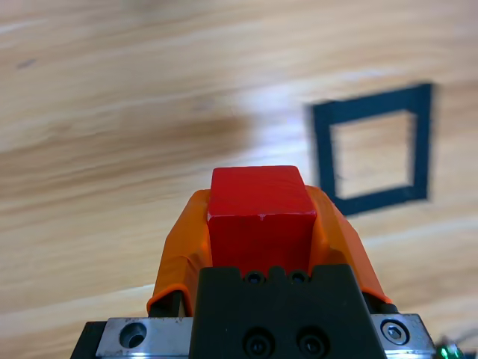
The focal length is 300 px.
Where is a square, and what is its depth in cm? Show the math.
Location: (373, 149)
Edge pixels: (318, 162), (429, 141)
Span in the image = sqrt((429 - 318)**2 + (162 - 141)**2) = 113 px
Real span ~ 9.4 cm
Depth = focal length * real span / span in the image = 300 * 9.4 / 113 = 25.0 cm
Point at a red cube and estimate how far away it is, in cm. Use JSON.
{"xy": [258, 217], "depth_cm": 10.7}
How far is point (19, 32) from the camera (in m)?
0.190
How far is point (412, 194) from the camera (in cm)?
25.4
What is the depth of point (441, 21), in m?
0.208
